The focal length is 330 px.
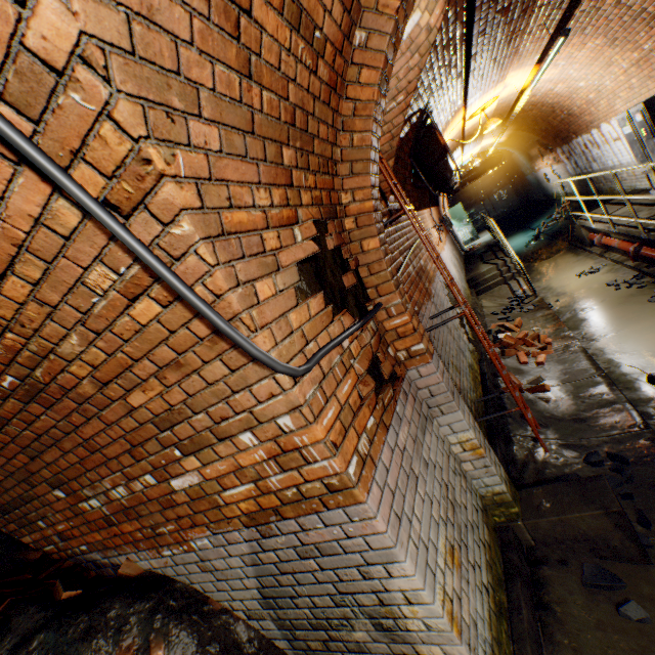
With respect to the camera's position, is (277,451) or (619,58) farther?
(619,58)

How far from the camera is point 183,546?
2.23 m

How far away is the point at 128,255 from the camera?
113 cm

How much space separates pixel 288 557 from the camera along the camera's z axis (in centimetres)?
187

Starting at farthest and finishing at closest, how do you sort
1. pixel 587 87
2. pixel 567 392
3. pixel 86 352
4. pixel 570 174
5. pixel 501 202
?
pixel 501 202 → pixel 570 174 → pixel 587 87 → pixel 567 392 → pixel 86 352

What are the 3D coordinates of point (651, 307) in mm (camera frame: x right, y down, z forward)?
(5401, -333, 5461)

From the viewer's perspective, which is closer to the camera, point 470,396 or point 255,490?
point 255,490

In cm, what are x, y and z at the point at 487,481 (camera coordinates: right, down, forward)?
(133, 128, 273)

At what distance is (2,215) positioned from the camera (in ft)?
3.40

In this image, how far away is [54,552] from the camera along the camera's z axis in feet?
10.2

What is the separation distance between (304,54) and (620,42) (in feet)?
23.3

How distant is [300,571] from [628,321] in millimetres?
6474

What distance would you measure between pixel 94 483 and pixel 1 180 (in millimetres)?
2112

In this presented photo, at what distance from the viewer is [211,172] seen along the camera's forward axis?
3.67 feet

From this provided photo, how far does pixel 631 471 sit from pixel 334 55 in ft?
14.1

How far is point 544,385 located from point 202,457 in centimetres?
473

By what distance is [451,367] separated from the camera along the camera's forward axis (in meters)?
3.96

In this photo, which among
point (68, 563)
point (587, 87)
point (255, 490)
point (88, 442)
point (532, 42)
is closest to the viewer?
point (255, 490)

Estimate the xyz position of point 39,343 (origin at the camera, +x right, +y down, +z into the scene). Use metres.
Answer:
(-1.32, 0.07, 1.50)

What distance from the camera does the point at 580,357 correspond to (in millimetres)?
5129

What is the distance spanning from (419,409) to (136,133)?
2344 mm

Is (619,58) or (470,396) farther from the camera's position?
(619,58)

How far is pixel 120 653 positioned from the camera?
2088 mm
